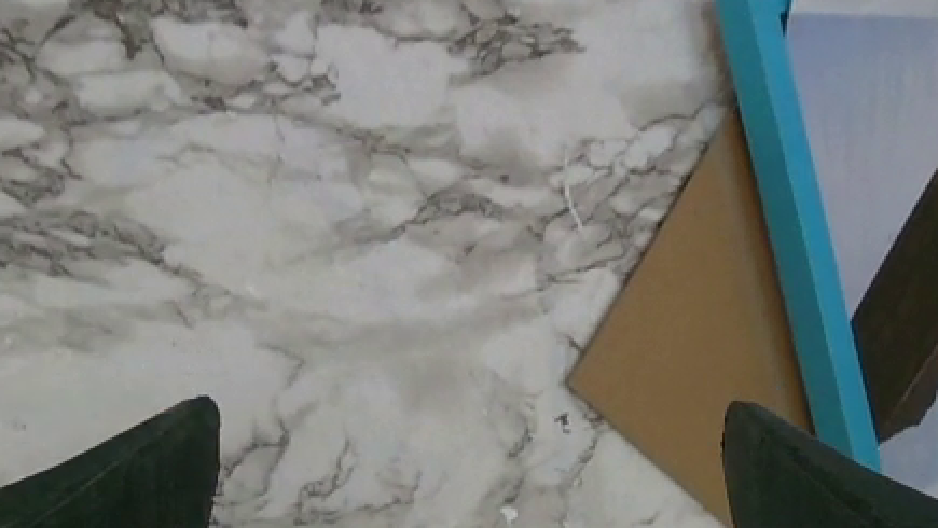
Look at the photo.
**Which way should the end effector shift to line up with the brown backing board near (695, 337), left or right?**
right

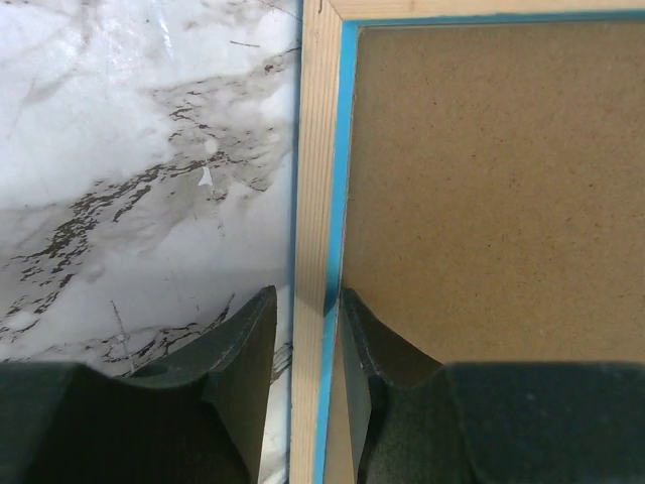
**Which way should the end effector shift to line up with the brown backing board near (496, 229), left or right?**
right

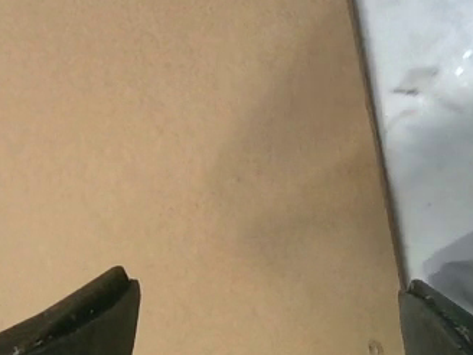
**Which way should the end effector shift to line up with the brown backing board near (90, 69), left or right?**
left

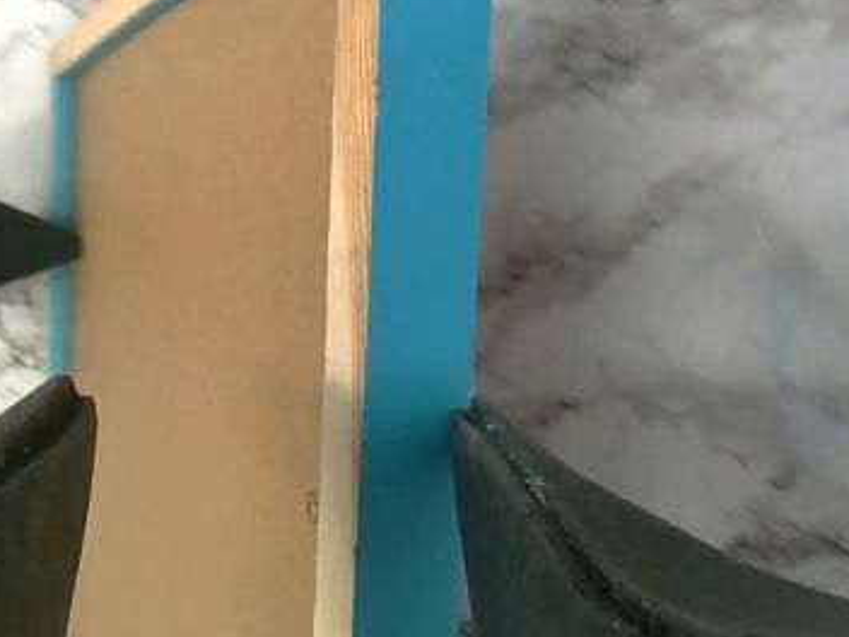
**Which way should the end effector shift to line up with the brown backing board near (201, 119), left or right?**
left

